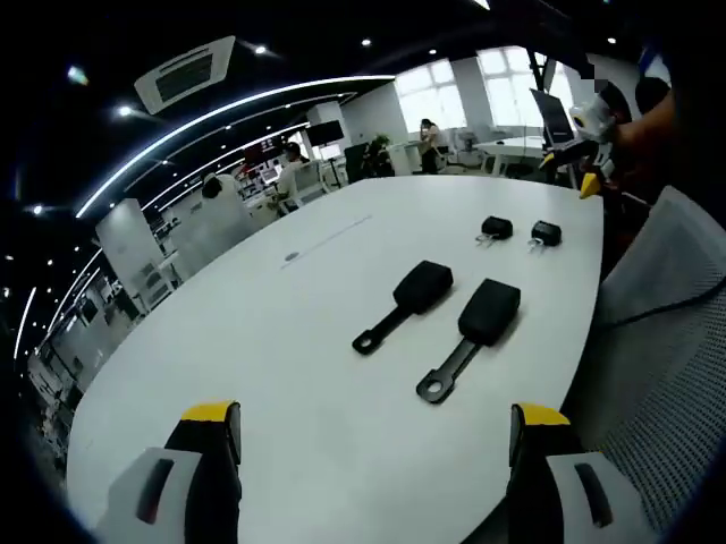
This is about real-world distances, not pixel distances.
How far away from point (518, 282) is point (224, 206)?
4.269ft

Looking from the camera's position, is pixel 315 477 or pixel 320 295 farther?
pixel 320 295

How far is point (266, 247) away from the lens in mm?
734

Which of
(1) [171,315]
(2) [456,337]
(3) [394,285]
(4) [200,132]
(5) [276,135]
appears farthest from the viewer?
(5) [276,135]

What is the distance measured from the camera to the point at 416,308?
0.287 m

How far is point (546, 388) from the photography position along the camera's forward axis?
166 millimetres

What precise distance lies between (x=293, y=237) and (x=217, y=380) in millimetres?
520

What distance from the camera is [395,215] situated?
600mm

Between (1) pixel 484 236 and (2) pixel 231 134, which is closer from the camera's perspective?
(1) pixel 484 236

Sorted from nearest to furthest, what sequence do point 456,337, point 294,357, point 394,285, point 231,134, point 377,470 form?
point 377,470 < point 456,337 < point 294,357 < point 394,285 < point 231,134

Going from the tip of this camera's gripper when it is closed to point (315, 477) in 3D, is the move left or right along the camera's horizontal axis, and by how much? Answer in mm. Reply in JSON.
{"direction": "left", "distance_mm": 56}

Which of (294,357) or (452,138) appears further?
(452,138)

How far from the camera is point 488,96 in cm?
286.7

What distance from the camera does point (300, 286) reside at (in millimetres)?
446

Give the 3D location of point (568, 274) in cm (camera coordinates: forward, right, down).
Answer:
(26.0, 27.6, -2.1)

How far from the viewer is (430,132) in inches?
141.03

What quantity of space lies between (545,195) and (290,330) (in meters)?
0.677

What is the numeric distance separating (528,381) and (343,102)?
23.022 feet

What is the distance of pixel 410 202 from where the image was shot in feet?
2.169

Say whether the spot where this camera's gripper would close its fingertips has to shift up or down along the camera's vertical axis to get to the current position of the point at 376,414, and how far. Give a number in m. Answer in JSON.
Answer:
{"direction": "down", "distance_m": 0.060}

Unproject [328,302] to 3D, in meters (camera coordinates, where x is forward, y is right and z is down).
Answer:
(0.375, -0.073, 0.020)

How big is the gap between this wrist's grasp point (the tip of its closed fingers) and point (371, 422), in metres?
0.107

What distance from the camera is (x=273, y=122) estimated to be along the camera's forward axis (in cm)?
480.7

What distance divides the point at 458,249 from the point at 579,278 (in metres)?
0.208

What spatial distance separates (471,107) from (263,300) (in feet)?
15.800

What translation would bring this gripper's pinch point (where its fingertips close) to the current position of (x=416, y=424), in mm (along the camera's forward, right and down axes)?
(71, 34, 61)

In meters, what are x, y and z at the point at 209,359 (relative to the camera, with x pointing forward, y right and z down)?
(0.340, -0.293, 0.125)
